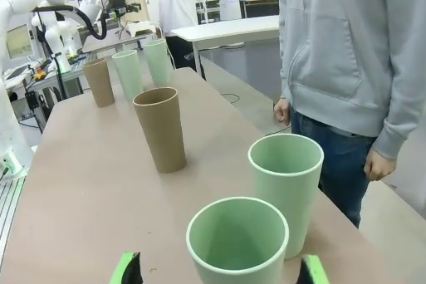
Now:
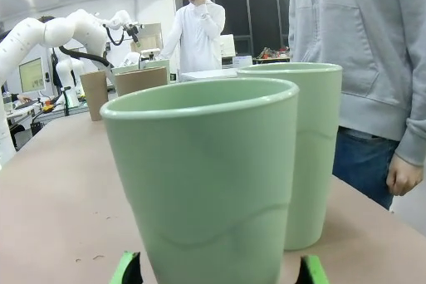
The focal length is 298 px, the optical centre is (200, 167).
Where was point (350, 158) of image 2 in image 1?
[332, 150]
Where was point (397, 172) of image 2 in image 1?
[373, 163]
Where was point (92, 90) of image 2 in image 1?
[95, 80]
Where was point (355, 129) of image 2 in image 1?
[336, 127]
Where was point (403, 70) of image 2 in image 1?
[384, 76]
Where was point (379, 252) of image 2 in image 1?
[337, 264]
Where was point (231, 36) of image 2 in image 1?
out of view
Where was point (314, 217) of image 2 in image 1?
[294, 245]
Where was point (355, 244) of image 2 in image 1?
[322, 257]
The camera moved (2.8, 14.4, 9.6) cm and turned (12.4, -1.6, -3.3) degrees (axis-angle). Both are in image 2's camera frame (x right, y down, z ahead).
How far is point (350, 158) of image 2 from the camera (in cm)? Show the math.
In image 1: (332, 150)
Lens distortion: too large to triangulate
Depth by eye ≈ 59.6 cm
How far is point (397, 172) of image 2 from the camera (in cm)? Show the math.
In image 1: (373, 163)
Lens distortion: too large to triangulate
Depth by eye ≈ 54.2 cm
